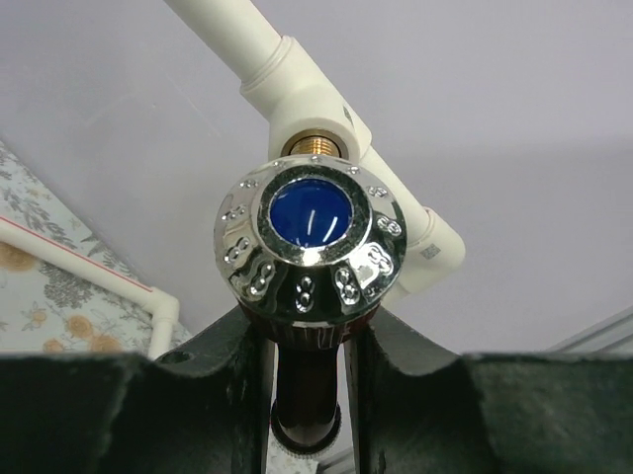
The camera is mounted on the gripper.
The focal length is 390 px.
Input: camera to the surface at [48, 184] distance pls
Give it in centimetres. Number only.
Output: 52.5
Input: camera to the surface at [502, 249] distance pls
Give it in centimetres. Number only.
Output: 48.0
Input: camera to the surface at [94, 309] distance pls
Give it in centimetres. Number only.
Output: 46.8
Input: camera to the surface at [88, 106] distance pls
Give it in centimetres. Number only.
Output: 48.6
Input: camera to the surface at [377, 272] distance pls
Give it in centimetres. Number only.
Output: 8.1
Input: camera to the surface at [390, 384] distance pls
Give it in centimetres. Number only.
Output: 6.2
